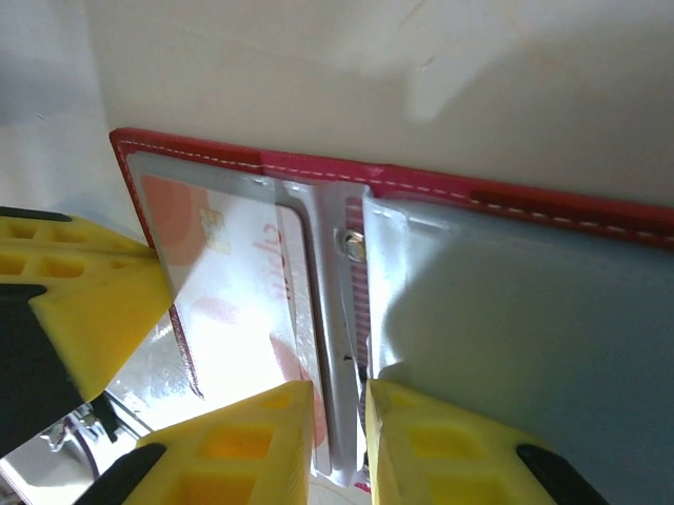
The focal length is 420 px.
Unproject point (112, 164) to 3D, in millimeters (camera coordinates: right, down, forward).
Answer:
(-68, -27, 126)

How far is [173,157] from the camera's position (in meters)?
0.10

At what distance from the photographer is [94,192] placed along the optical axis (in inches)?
5.60

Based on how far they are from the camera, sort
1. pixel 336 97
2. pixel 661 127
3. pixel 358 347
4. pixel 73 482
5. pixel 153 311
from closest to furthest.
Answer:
pixel 661 127 < pixel 336 97 < pixel 358 347 < pixel 153 311 < pixel 73 482

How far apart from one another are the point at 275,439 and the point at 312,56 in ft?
0.21

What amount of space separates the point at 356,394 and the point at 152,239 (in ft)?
0.26

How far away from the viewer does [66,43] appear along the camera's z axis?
4.30 inches

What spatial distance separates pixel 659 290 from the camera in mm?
52

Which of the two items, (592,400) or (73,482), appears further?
(73,482)

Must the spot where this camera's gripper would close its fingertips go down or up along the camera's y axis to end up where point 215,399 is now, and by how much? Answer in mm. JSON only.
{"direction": "down", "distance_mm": 20}

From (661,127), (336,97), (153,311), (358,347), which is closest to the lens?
(661,127)

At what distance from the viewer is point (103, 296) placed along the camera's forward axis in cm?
10.9

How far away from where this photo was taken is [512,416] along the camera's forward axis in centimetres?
7.5

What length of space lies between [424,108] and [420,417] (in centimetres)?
5.1

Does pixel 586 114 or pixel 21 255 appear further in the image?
pixel 21 255

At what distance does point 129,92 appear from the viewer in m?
0.10

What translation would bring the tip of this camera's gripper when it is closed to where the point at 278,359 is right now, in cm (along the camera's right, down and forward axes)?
(-1.7, -0.5, 1.8)

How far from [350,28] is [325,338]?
6.4 centimetres

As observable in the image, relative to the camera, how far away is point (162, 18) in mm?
85

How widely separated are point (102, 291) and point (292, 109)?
2.85 inches

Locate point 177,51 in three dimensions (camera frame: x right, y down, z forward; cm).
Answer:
(-3.3, -4.3, 8.7)

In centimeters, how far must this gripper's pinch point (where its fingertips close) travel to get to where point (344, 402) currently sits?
1.1

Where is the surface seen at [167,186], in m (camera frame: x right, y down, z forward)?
(-0.043, -0.017, 0.106)

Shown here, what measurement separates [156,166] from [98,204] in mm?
57

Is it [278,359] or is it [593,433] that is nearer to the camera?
[593,433]

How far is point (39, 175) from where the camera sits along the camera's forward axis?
165mm

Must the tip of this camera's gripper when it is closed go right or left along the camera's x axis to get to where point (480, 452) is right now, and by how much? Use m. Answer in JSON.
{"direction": "right", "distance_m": 0.021}
